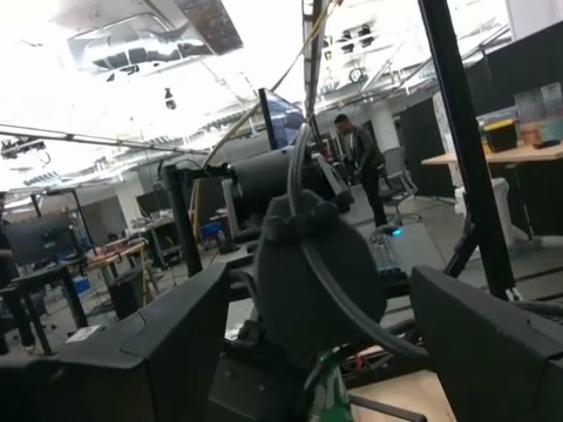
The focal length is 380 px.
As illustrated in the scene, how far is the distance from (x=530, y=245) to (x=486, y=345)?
3.922m

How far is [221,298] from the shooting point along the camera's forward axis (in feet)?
0.314

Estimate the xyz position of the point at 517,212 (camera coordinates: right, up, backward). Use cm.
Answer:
(217.9, -1.7, -345.4)

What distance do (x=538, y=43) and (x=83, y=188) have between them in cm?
487.7

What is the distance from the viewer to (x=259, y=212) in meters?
0.264

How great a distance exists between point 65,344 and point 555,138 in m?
4.420

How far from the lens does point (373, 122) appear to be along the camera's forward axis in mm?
5002

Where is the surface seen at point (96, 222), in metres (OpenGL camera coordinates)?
(-2.315, -0.141, -4.774)

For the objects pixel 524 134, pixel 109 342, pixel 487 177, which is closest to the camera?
pixel 109 342

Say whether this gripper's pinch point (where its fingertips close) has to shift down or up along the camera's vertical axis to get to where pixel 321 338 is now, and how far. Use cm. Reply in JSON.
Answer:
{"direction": "down", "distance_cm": 3.9}

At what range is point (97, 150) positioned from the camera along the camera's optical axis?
4.747 m

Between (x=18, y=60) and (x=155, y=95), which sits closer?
(x=18, y=60)

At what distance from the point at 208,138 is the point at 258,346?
4.697m

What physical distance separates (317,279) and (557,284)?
302.5 cm

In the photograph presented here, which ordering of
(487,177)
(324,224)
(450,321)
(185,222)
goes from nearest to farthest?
(450,321) < (324,224) < (487,177) < (185,222)

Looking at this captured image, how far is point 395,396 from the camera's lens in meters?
0.637

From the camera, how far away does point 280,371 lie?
21.7 cm

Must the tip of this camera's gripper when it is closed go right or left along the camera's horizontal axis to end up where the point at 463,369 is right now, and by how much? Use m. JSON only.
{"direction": "right", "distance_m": 0.027}

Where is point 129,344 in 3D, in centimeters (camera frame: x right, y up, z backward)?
(-2.5, -2.2, -6.2)

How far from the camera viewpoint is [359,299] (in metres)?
0.178

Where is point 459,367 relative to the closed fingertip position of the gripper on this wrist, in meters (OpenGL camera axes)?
(0.027, -0.014, 0.028)

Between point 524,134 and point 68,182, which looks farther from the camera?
point 68,182

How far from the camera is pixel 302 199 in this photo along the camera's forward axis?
0.190 metres

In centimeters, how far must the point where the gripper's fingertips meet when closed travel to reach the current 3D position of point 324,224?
7.5

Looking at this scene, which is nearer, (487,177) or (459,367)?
(459,367)

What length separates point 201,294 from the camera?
0.084 meters

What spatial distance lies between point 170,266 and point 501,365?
5.257m
